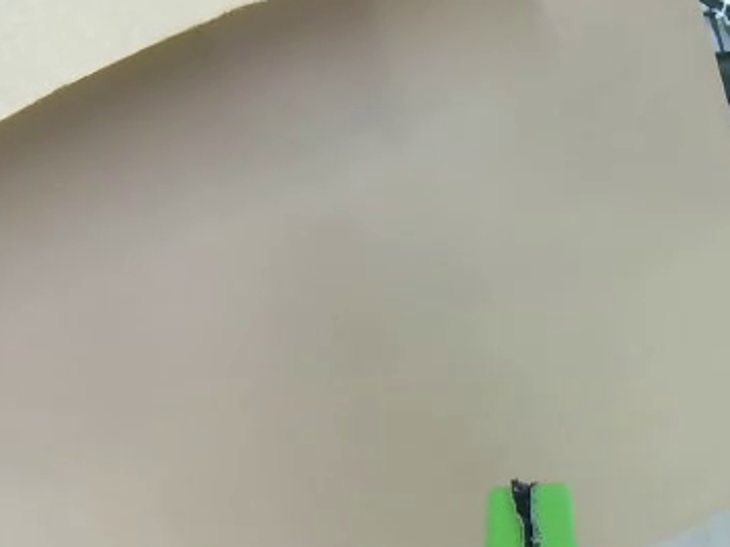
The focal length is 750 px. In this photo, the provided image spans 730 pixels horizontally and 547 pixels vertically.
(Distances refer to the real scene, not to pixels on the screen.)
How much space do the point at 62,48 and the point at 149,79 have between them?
13.7 centimetres

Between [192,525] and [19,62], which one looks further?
[192,525]

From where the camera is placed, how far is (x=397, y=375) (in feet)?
1.26

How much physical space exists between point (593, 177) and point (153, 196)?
227 mm

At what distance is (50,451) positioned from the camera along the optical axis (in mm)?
382

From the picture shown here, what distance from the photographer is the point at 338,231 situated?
14.67 inches

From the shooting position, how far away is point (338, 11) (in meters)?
0.36

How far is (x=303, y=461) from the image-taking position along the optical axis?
15.33 inches

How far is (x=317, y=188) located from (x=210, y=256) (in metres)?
0.06

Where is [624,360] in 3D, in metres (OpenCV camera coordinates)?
(0.143, 0.048, 0.391)

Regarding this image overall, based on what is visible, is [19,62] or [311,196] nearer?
[19,62]

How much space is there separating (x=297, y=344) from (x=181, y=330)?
0.198 feet

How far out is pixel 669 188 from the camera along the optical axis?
1.241 feet

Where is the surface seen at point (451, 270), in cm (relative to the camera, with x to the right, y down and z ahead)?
(4.4, -0.2, 37.9)

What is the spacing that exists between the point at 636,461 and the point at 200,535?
10.01 inches

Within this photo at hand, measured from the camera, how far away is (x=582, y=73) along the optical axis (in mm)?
367

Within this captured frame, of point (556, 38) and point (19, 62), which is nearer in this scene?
point (19, 62)

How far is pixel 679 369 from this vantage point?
394 mm

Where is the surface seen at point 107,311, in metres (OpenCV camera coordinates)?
(-0.135, 0.018, 0.373)

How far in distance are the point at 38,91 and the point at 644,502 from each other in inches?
15.04

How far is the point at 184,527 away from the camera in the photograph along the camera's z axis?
39.2 cm
